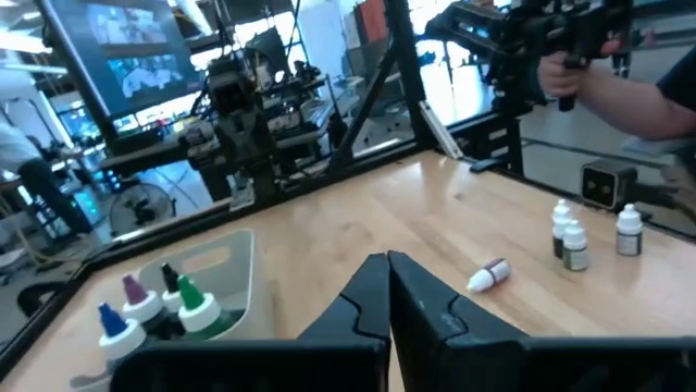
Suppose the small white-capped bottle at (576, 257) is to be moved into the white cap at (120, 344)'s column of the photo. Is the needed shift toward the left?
Yes

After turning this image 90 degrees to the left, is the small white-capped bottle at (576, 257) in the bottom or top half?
Top

